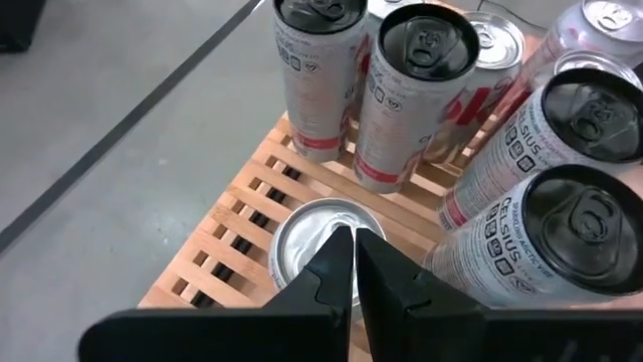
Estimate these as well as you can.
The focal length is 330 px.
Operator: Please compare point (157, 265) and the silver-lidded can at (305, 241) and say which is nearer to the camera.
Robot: The silver-lidded can at (305, 241)
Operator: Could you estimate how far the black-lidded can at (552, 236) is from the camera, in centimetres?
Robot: ~12.6 centimetres
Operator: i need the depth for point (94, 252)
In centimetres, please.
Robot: ~126.2 centimetres
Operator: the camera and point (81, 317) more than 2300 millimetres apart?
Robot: No
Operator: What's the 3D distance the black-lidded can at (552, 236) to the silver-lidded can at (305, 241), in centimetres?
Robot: ~10.3 centimetres
